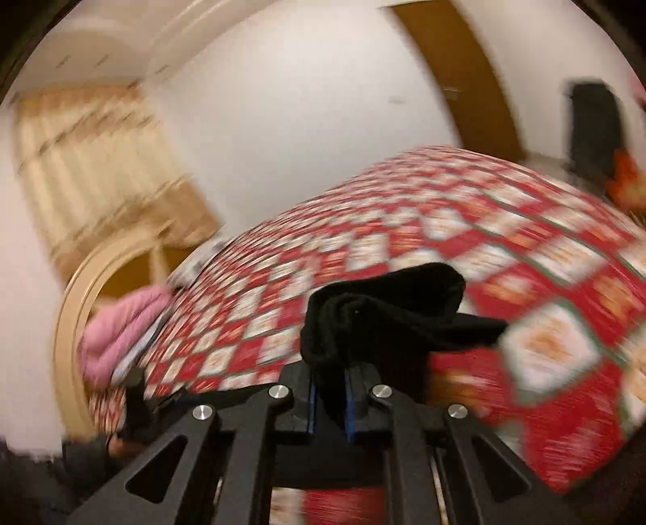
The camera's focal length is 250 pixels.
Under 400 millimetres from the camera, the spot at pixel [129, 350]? No
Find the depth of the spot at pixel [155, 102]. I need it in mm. 1633 millimetres
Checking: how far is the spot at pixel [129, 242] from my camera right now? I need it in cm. 120.9 centimetres
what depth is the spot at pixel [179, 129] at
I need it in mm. 2041 millimetres
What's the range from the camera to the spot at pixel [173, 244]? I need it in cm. 155.9 centimetres
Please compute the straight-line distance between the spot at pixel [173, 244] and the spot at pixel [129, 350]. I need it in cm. 103.2 centimetres
